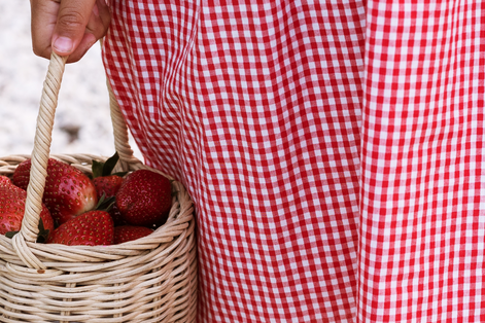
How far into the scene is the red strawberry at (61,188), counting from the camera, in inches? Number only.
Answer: 47.2
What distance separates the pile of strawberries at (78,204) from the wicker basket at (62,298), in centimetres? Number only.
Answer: 10.6
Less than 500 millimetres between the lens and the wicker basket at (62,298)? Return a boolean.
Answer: false
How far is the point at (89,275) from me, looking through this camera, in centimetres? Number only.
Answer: 111.4
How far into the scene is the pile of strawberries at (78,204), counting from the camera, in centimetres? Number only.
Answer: 120.1
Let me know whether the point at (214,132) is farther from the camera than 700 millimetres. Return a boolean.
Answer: true
